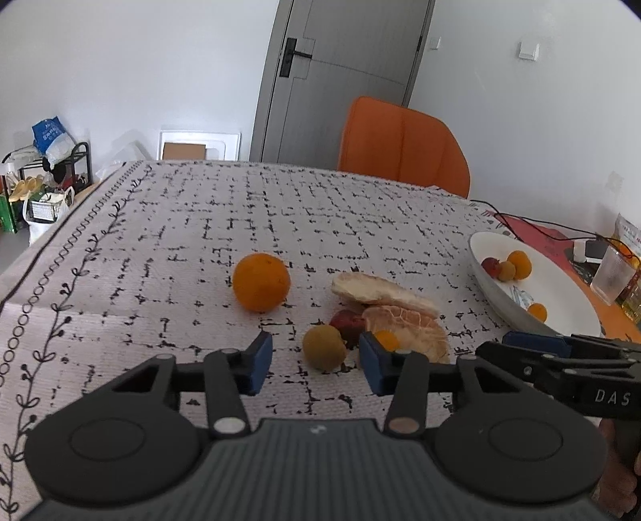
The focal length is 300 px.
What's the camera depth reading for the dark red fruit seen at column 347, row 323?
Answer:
Approximately 0.193 m.
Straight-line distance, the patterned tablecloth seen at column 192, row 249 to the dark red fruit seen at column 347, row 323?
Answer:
Just about 0.148 m.
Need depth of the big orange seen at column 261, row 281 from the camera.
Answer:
0.193 m, roughly.
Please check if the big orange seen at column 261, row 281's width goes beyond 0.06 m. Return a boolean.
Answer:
False
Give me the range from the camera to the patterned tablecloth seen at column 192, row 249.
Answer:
The patterned tablecloth seen at column 192, row 249 sits about 0.244 m away.
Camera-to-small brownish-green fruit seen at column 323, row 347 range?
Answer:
I'd estimate 0.170 m.
